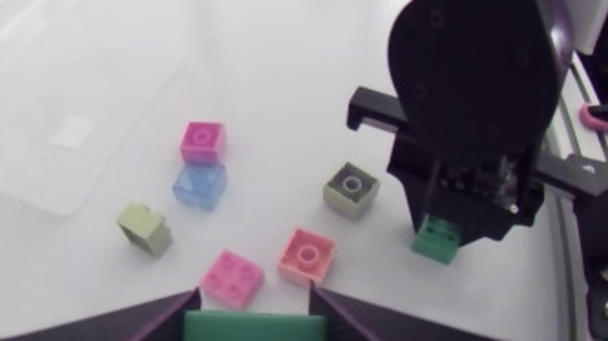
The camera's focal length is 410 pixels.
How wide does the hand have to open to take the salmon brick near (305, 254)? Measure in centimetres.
3.3

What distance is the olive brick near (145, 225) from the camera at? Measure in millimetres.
284

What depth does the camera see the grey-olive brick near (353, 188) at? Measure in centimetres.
31.1

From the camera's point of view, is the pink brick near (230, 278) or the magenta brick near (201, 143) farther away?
magenta brick

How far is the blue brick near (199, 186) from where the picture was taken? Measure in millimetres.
312

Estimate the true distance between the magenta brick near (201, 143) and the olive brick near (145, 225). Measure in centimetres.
9.3

